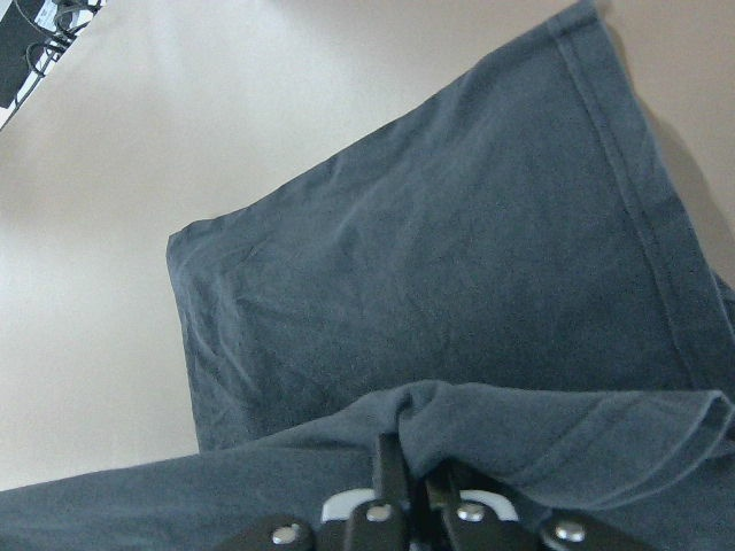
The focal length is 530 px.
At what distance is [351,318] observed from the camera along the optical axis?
0.333 metres

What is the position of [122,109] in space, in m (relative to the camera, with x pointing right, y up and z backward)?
(-0.270, 0.180, -0.580)

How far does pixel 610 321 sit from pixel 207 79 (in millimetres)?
429

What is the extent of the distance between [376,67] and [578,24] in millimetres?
146

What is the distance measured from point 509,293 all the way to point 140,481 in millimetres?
192

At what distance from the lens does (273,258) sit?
1.260ft

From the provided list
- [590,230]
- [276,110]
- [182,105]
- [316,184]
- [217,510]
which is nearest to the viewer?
[217,510]

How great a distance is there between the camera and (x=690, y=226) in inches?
9.20

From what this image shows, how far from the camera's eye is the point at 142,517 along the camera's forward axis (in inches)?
8.30

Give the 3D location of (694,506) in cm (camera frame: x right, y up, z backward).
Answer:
(12.3, -8.8, -19.9)

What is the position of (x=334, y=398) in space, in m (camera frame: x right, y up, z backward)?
(-0.022, -0.079, -0.336)

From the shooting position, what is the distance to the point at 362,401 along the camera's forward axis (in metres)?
0.183

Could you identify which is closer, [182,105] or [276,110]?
[276,110]

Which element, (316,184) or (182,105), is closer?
(316,184)

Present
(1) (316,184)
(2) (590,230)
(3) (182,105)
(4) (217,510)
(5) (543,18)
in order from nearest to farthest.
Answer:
(4) (217,510)
(2) (590,230)
(5) (543,18)
(1) (316,184)
(3) (182,105)

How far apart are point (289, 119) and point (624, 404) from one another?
35.0 cm

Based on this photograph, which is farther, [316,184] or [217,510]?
[316,184]

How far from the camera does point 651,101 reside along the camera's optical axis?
263 mm

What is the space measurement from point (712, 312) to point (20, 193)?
765mm

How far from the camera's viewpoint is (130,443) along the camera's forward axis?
1.551ft

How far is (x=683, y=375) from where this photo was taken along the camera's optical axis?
224mm

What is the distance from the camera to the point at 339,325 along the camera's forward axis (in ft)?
1.112
